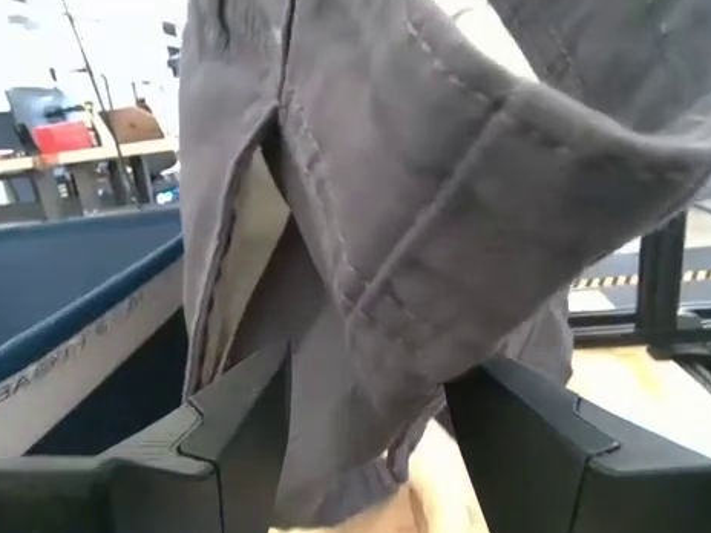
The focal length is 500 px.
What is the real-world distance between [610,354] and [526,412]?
623mm

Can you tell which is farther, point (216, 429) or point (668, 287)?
point (668, 287)

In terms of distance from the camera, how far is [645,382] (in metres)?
0.553

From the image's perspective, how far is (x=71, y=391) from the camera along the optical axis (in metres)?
0.165

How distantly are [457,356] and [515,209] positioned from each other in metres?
0.031

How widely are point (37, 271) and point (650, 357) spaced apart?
0.652 m

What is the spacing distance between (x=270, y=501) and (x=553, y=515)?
0.044 m

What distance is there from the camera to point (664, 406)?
50.7 cm

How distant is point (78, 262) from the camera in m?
0.379

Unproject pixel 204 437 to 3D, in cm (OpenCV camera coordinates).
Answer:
(-1.9, 2.1, 6.1)

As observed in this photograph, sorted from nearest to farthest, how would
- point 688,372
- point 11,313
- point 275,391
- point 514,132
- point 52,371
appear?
point 514,132
point 275,391
point 52,371
point 11,313
point 688,372

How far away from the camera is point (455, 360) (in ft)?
0.286

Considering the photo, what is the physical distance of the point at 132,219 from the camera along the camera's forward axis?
0.364 m

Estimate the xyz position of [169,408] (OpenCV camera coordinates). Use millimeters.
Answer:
(-93, 71, 242)

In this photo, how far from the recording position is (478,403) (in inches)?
3.48

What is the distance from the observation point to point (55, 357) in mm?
156

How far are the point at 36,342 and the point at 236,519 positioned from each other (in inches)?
4.74

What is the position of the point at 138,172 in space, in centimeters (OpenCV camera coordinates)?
(-116.1, -50.4, 259.5)

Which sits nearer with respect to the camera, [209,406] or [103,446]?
[209,406]

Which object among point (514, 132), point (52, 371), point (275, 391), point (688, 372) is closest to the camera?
point (514, 132)

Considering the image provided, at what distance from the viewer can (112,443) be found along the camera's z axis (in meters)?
0.192

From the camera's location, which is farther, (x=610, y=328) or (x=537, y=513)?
(x=610, y=328)
